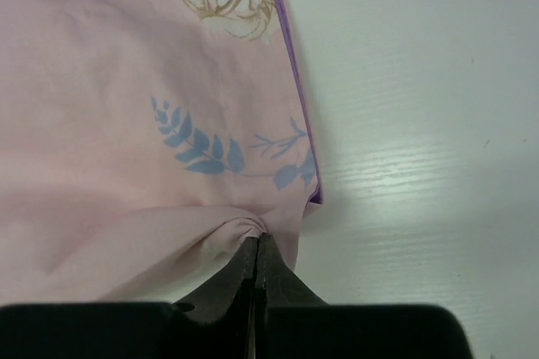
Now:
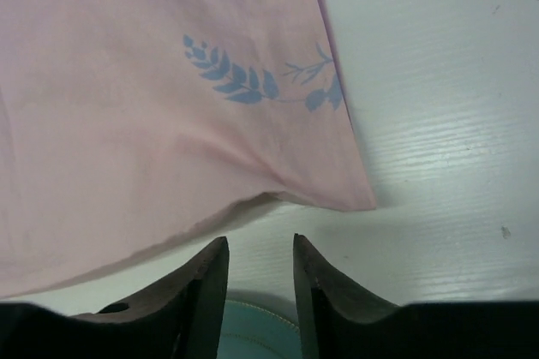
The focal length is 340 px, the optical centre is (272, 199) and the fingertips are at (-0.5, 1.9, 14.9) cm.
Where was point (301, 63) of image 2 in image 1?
[272, 136]
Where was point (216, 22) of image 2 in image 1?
[181, 83]
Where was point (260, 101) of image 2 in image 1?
[222, 173]
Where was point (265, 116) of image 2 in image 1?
[225, 191]
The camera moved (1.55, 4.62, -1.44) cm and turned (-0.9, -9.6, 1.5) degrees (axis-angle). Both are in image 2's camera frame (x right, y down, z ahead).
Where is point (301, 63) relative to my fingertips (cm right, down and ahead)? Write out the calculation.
Same point in image 1: (272, 136)
Lens distortion: small
With the camera's turn undone = (272, 136) rotated by (0.9, 9.6, -1.5) degrees = (328, 129)
Shift in y = 129 - 63 = 66 px
Pixels from centre = 129 - 199 = -70 px
Depth = (focal length × move down - pixels from centre × move ahead) / shift = (340 × 4.62 - (-70) × (-1.44)) / 66 = (1570.8 - 100.8) / 66 = 1470 / 66 = 22.3 cm
Right of the camera = (x - centre x) × depth / focal length = (301 - 272) × 22.3 / 340 = 1.9 cm
Down from the camera = (y - centre y) × depth / focal length = (63 - 199) × 22.3 / 340 = -8.9 cm
From the fingertips = (right, down, depth) - fingertips = (1.9, -8.9, 22.3) - (-0.5, 1.9, 14.9) = (2.4, -10.8, 7.4) cm
Is that point where the fingertips would close? no
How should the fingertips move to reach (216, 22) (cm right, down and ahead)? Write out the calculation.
Same point in image 1: (181, 83)
Lens distortion: small
With the camera's turn undone = (181, 83) rotated by (0.9, 9.6, -1.5) degrees = (237, 82)
Shift in y = 82 - 22 = 60 px
Pixels from centre = 82 - 199 = -117 px
Depth = (focal length × move down - pixels from centre × move ahead) / shift = (340 × 4.62 - (-117) × (-1.44)) / 60 = (1570.8 - 168.48) / 60 = 1402.32 / 60 = 23.4 cm
Right of the camera ≈ -3.9 cm
Down from the camera ≈ -12.4 cm
From the fingertips = (right, down, depth) - fingertips = (-3.9, -12.4, 23.4) - (-0.5, 1.9, 14.9) = (-3.4, -14.3, 8.5) cm
Is that point where the fingertips would close? no
